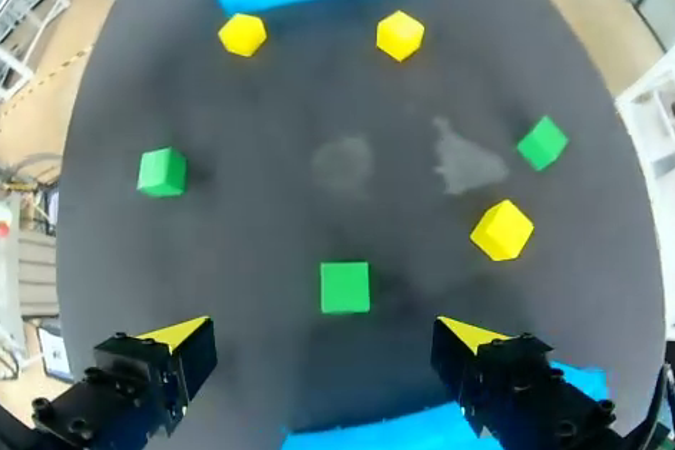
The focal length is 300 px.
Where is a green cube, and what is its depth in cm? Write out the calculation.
Pixel: (346, 280)
Edge pixels: (345, 262), (345, 313)
Apparent size = 313 - 262 = 51 px
True size ≈ 3.0 cm
Distance from the camera = focal length · true size / apparent size = 300 · 3.0 / 51 = 17.6 cm
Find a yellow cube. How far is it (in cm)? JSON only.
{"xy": [400, 33], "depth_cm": 22.0}
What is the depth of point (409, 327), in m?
0.196
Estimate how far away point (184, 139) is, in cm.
24.6
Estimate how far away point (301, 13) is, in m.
0.266
